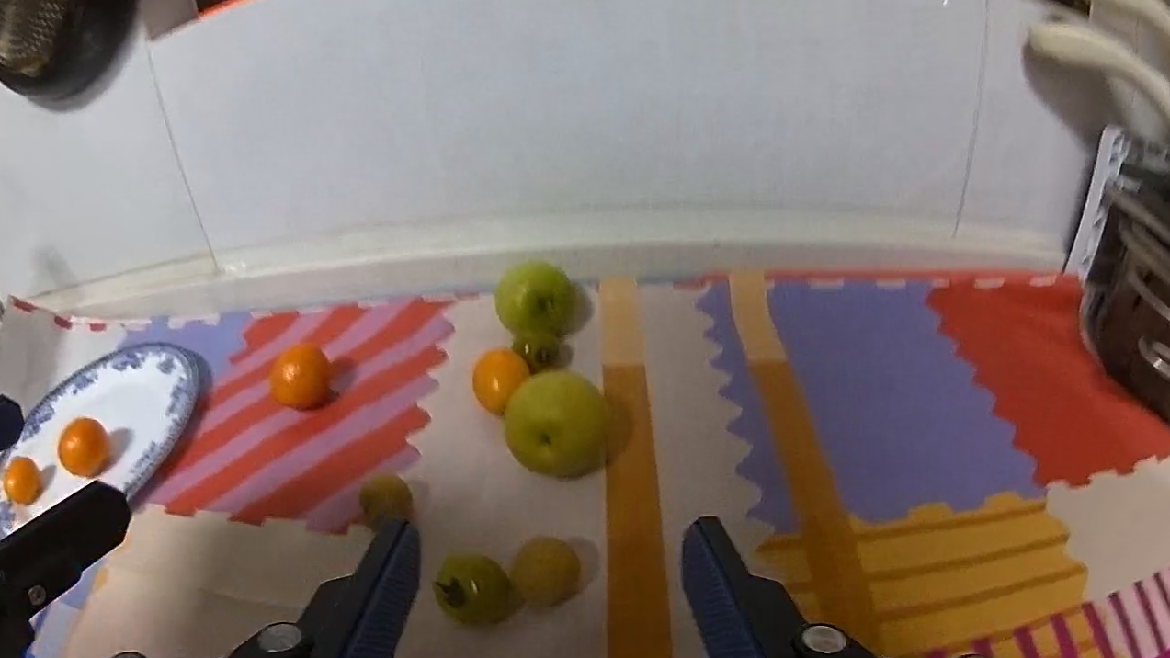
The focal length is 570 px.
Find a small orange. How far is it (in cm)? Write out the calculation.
Pixel: (498, 371)
Opposite edges: (478, 401), (515, 352)
Span in the image = √((515 - 478)² + (401 - 352)²) = 61 px
True span ≈ 3.3 cm
Depth = focal length · true span / span in the image = 570 · 3.3 / 61 = 30.8 cm
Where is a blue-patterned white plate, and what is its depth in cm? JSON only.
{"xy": [141, 392], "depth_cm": 35.5}
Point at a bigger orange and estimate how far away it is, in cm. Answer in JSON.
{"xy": [300, 376], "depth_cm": 31.0}
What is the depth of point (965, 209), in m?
0.328
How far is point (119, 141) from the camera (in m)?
0.330
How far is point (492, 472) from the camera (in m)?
0.277
